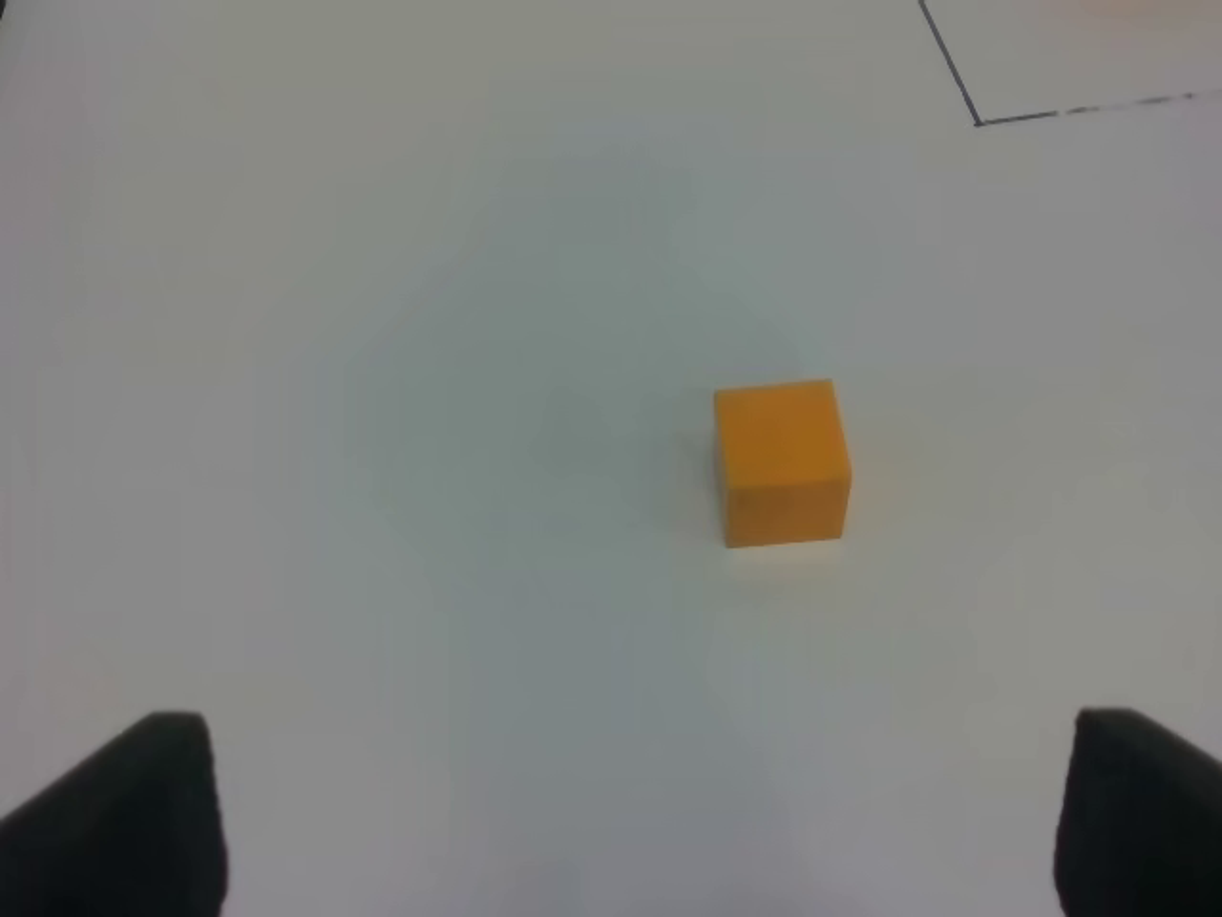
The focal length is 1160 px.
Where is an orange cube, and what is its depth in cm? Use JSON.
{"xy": [783, 453], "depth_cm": 36.4}
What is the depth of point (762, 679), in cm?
36.0
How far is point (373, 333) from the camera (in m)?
0.453
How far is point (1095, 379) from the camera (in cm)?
41.5
